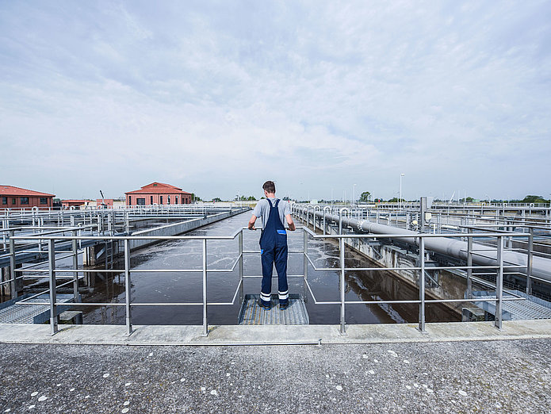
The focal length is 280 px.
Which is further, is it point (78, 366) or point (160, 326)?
point (160, 326)

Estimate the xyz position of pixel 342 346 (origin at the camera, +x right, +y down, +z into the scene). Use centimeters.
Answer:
(65, 135, 272)

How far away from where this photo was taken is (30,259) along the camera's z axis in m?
7.94

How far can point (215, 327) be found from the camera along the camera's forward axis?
10.3ft

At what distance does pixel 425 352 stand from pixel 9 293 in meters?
10.8

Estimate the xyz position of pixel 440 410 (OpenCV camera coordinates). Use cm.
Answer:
(112, 139, 191)

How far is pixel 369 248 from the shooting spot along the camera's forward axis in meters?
13.1

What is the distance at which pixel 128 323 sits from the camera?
289 centimetres

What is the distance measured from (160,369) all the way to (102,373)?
0.46 m

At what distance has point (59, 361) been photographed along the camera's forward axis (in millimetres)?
2471

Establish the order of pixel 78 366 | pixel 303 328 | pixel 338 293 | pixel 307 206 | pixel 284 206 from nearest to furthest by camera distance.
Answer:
pixel 78 366, pixel 303 328, pixel 284 206, pixel 338 293, pixel 307 206

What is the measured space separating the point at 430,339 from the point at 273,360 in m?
1.61

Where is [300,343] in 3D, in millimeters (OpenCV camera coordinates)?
(241, 1343, 2746)

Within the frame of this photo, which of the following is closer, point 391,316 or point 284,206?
point 284,206

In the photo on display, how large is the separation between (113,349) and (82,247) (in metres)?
8.83

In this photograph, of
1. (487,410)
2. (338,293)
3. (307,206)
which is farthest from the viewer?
(307,206)

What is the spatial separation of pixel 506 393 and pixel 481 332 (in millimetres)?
1027

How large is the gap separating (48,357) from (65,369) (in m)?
0.35

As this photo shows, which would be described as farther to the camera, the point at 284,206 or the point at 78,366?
the point at 284,206

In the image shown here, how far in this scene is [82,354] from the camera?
101 inches

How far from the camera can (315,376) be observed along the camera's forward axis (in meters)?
2.26

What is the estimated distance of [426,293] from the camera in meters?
8.09

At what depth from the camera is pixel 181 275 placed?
9633mm
